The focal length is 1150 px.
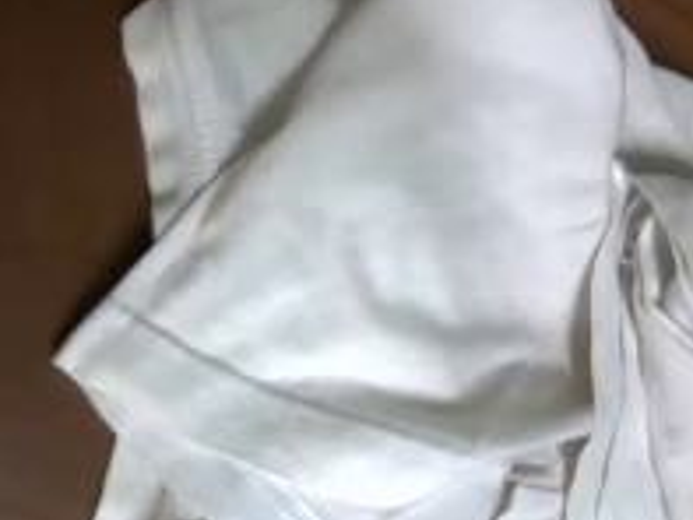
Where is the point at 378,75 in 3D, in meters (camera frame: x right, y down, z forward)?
(0.007, -0.050, 0.310)

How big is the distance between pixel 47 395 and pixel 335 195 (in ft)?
0.299

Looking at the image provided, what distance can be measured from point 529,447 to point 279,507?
0.073 meters

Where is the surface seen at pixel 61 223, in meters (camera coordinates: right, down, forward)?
(-0.074, -0.010, 0.288)

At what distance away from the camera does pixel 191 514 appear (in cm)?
29.0

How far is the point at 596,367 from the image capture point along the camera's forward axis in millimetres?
334

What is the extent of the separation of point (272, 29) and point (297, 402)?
9.7 cm

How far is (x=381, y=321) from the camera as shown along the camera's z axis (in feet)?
1.007

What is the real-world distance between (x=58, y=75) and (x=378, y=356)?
0.111 metres

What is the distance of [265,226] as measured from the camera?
0.959ft

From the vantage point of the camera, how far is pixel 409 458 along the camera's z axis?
30.5 cm

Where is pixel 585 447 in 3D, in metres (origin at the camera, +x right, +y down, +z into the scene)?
(0.065, 0.052, 0.332)

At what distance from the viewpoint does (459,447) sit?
1.020ft

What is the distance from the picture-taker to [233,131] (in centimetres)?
29.4

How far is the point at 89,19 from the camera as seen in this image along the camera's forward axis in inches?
11.45

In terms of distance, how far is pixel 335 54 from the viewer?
306 mm

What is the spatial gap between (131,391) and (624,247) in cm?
15.0
